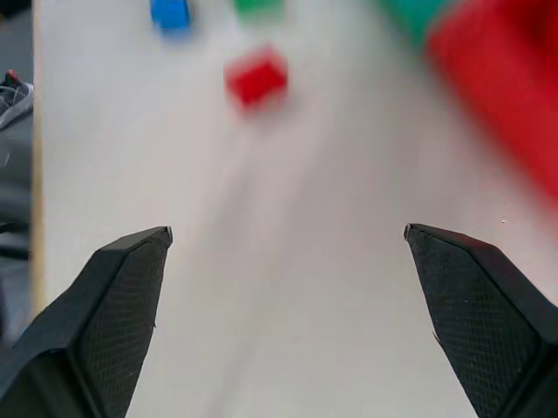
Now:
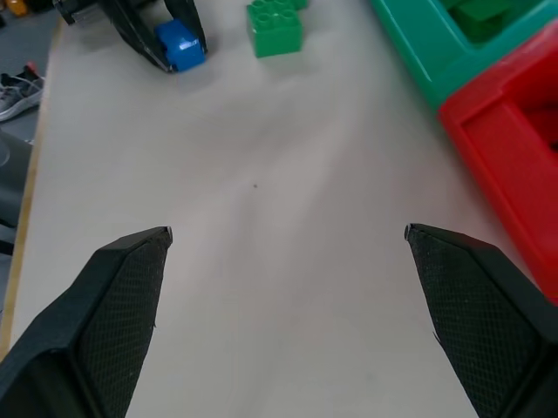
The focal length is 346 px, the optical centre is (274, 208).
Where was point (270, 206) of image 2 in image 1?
[273, 158]
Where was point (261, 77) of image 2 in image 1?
[249, 38]
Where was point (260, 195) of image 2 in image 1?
[262, 149]
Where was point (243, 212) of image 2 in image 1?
[248, 166]
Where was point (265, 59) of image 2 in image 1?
[251, 19]
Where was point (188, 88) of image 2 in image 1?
[179, 56]
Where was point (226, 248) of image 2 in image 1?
[235, 201]
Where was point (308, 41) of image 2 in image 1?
out of view
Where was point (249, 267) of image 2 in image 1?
[260, 216]
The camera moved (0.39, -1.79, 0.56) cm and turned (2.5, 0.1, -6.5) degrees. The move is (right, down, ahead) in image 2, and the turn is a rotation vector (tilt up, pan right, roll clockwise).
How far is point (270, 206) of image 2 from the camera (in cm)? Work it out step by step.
Same point in image 1: (273, 158)
Lens distortion: small
Corrected for the turn = (273, 158) rotated by (-2.5, -0.1, 6.5) degrees = (277, 173)
Disparity in y = 173 - 206 = -33 px
Pixels from centre = 173 - 208 = -35 px
Depth = (focal length * move down - pixels from centre * move ahead) / disparity = (346 * (-1.79) - (-35) * 0.56) / (-33) = (-619.34 - (-19.6)) / (-33) = -599.74 / (-33) = 18.2 cm
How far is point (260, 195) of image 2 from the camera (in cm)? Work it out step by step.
Same point in image 1: (262, 149)
Lens distortion: small
Corrected for the turn = (262, 149) rotated by (-2.5, -0.1, 6.5) degrees = (267, 163)
Disparity in y = 163 - 195 = -32 px
Pixels from centre = 163 - 208 = -45 px
Depth = (focal length * move down - pixels from centre * move ahead) / disparity = (346 * (-1.79) - (-45) * 0.56) / (-32) = (-619.34 - (-25.2)) / (-32) = -594.14 / (-32) = 18.6 cm
